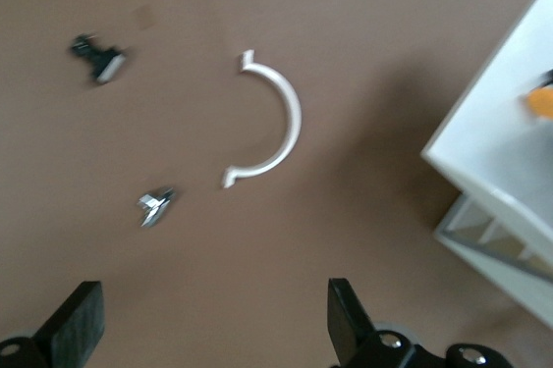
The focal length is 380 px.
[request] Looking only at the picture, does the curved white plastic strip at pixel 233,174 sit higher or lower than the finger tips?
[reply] higher
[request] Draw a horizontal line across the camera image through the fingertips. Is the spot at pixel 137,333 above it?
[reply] no
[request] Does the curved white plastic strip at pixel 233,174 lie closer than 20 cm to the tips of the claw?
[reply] no
